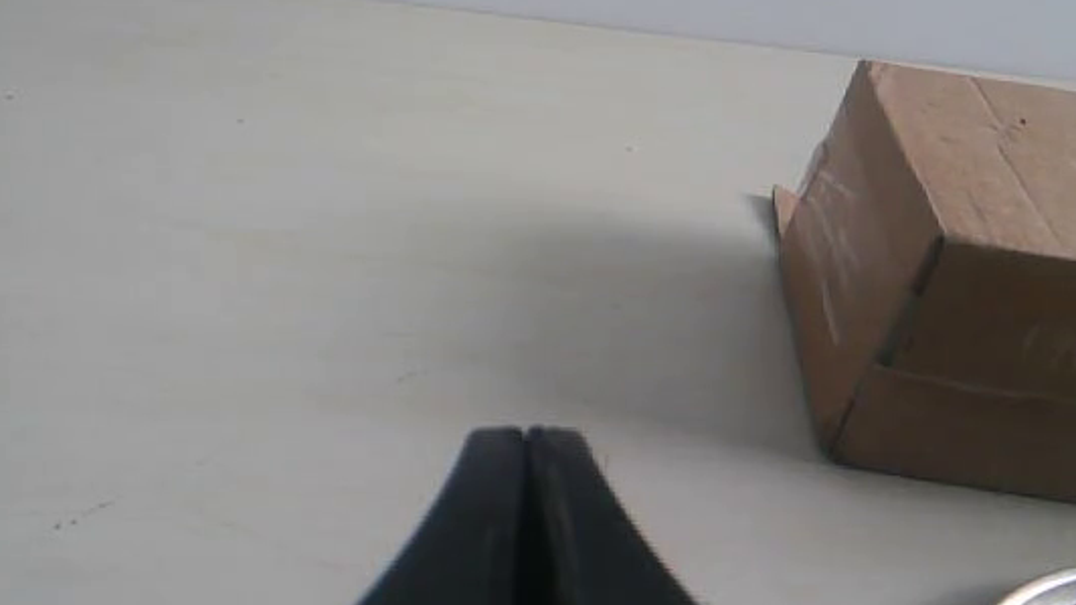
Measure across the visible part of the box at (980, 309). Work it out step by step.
Actual span ≈ 16.1 cm
Endpoints: (955, 485), (1014, 84)
Span in pixels = √((1014 − 955)² + (485 − 84)²) = 405 px
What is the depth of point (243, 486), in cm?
32.9
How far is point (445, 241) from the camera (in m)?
0.453
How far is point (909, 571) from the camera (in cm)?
33.5
